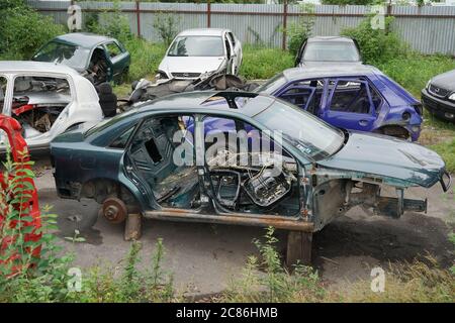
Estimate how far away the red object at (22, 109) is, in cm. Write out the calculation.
Endpoints: (13, 114), (35, 105)
True size ≈ 37.9 cm
Apparent size = √((35 - 13)² + (114 - 105)²) = 24 px
Focal length ≈ 530 px
Depth = focal length · true size / apparent size = 530 · 37.9 / 24 = 837.0 cm
